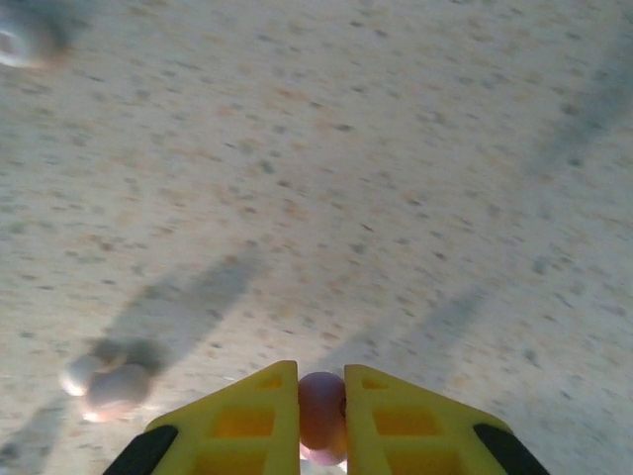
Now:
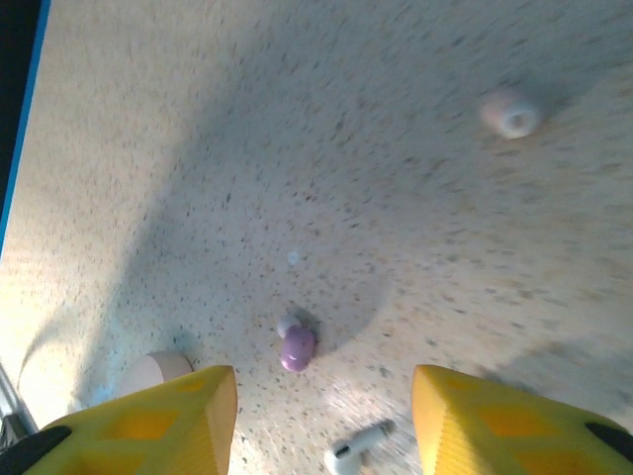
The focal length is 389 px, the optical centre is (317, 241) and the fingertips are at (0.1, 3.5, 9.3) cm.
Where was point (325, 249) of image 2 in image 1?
out of view
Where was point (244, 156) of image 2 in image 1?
out of view
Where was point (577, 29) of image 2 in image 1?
out of view
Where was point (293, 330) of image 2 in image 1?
out of view
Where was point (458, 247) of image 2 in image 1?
[19, 214]
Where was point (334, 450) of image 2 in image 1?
out of view
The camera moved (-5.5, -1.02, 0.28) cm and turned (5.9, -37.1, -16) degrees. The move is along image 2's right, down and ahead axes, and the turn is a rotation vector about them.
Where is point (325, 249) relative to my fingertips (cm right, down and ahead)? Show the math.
Match in image 1: out of view, so can't triangulate
Depth ~ 19.3 cm
Right of the camera = (x - centre x) * depth / focal length = (325 - 317) * 19.3 / 389 = 0.4 cm
Down from the camera = (y - centre y) * depth / focal length = (249 - 241) * 19.3 / 389 = 0.4 cm
Offset = (right, down, depth) - fingertips = (0.4, 0.4, 19.3) - (0.1, 3.5, 9.3) = (0.3, -3.1, 10.0) cm
Would the fingertips close on that exact spot? no
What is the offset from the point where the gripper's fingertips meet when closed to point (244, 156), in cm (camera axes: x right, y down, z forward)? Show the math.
Match in image 1: out of view, so can't triangulate
Depth ~ 23.2 cm
Right of the camera = (x - centre x) * depth / focal length = (244 - 317) * 23.2 / 389 = -4.4 cm
Down from the camera = (y - centre y) * depth / focal length = (156 - 241) * 23.2 / 389 = -5.1 cm
Offset = (right, down, depth) - fingertips = (-4.4, -5.1, 23.2) - (0.1, 3.5, 9.3) = (-4.5, -8.6, 13.9) cm
Would the fingertips close on that exact spot? no
